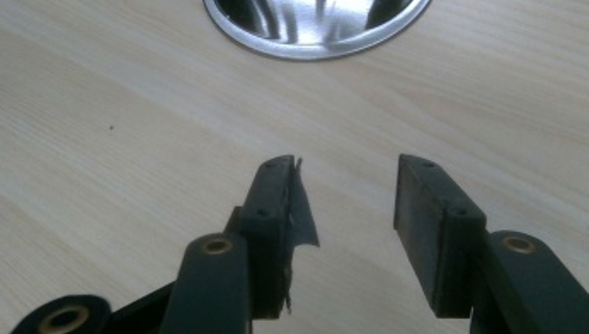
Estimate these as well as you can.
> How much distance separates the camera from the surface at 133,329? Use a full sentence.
The camera is separated from the surface at 133,329 by 6.4 cm.
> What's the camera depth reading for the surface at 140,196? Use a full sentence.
The estimated depth of the surface at 140,196 from the camera is 18.6 cm.
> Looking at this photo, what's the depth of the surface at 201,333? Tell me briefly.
The scene depth at the surface at 201,333 is 5.0 cm.
